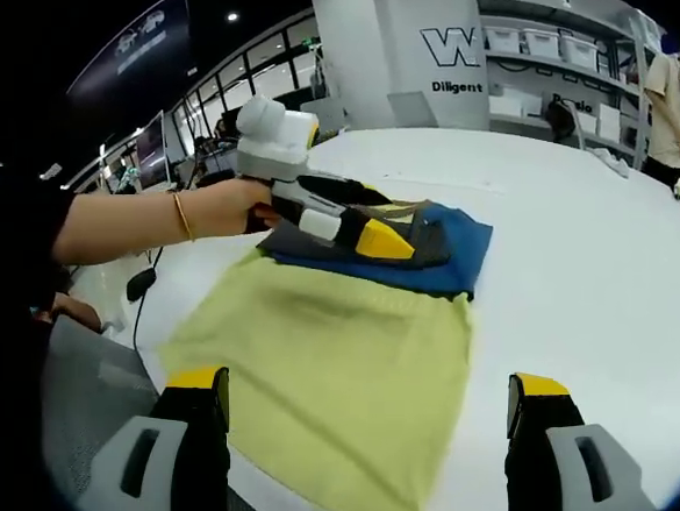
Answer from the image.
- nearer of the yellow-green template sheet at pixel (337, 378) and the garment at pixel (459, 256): the yellow-green template sheet
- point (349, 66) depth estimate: 2004 millimetres
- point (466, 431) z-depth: 133 millimetres
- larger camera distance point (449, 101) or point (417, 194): point (449, 101)
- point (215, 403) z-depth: 72 millimetres
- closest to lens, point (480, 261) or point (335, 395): point (335, 395)
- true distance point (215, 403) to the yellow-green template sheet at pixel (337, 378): 148 millimetres
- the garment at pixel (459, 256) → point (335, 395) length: 212 millimetres
